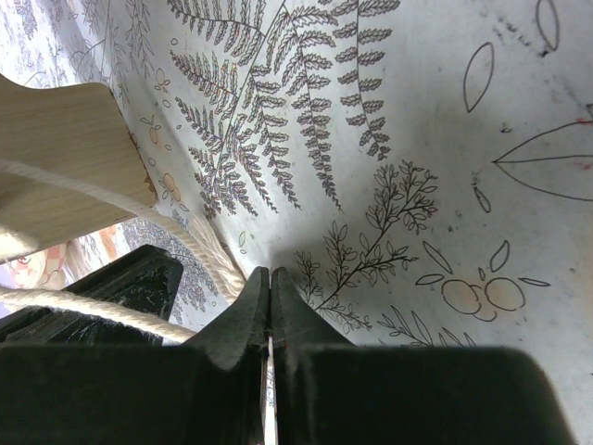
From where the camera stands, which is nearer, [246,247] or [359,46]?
[359,46]

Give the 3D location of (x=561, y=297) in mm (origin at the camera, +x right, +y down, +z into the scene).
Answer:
(52, 15, 81)

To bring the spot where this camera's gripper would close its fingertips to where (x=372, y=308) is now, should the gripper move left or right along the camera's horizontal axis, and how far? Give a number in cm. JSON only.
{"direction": "right", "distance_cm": 3.2}

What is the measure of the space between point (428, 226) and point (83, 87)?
197 millimetres

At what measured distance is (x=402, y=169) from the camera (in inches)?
3.83

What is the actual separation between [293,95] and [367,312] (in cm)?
6.9

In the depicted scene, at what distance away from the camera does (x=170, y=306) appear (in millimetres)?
162

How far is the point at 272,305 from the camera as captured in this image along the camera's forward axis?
0.348 ft

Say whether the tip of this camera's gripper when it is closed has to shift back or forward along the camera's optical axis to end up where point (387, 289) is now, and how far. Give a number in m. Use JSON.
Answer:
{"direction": "back", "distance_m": 0.034}

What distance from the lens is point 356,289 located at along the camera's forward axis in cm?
12.4

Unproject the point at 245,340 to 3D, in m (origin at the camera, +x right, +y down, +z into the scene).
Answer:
(-0.010, 0.024, 0.079)

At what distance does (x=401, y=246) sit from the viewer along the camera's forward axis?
0.106 m

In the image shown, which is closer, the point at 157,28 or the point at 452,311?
the point at 452,311

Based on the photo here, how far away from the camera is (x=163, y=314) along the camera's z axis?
6.33 inches

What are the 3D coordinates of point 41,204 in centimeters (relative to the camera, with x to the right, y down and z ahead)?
(-12.1, -0.9, 18.2)

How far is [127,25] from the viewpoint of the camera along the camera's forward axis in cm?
17.5

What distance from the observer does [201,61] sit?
14.2cm

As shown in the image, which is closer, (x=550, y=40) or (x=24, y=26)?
(x=550, y=40)

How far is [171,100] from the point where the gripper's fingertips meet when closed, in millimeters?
87

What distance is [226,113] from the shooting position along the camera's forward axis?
0.142 metres

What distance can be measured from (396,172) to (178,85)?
0.340ft

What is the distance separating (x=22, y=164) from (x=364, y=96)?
0.543 ft

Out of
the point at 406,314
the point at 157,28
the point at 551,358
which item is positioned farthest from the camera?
the point at 157,28

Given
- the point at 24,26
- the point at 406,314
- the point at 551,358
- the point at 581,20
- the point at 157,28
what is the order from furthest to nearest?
the point at 24,26
the point at 157,28
the point at 406,314
the point at 551,358
the point at 581,20

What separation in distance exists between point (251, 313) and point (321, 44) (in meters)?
0.069

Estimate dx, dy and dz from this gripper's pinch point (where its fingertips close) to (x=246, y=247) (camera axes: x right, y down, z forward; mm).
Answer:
(-12, -10, 16)
